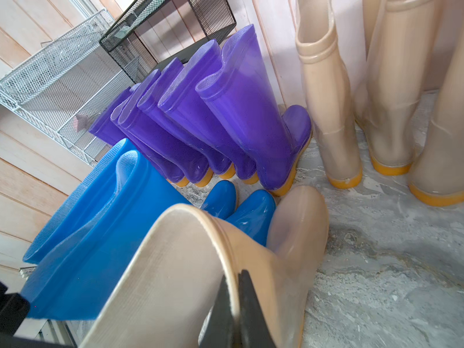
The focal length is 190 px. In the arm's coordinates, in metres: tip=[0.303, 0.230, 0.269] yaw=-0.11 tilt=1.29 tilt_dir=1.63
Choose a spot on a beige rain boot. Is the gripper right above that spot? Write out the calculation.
Beige rain boot: pixel (324, 71)
Going straight down, the gripper lands at: (238, 282)
Gap right in the image ~ 0.090 m
Gap up in the image ~ 0.173 m
Image right, in the arm's axes = (cos(yaw), sin(yaw)) = (cos(-0.11), sin(-0.11)) = (0.994, -0.110)
Image up, in the arm's axes = (-sin(yaw), cos(yaw)) = (0.110, 0.994)
Move = gap right * image right + gap up * image up = 0.090 * (0.994, -0.110) + 0.173 * (0.110, 0.994) = (0.108, 0.162) m
Target = tip + move = (0.303, 0.230) + (0.108, 0.162) = (0.411, 0.392) m
Length of the move = sqrt(0.108**2 + 0.162**2) = 0.195 m
Lined up (within 0.02 m)? 0.195 >= 0.02, so no
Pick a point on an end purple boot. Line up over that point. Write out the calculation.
End purple boot: pixel (235, 91)
Going straight down, the gripper lands at: (238, 282)
Gap right in the image ~ -0.008 m
Gap up in the image ~ 0.217 m
Image right, in the arm's axes = (cos(yaw), sin(yaw)) = (cos(-0.11), sin(-0.11)) = (0.994, -0.110)
Image up, in the arm's axes = (-sin(yaw), cos(yaw)) = (0.110, 0.994)
Move = gap right * image right + gap up * image up = -0.008 * (0.994, -0.110) + 0.217 * (0.110, 0.994) = (0.016, 0.217) m
Target = tip + move = (0.303, 0.230) + (0.016, 0.217) = (0.319, 0.447) m
Length of the move = sqrt(0.016**2 + 0.217**2) = 0.218 m
Lined up already (within 0.02 m)? 0.218 >= 0.02, so no
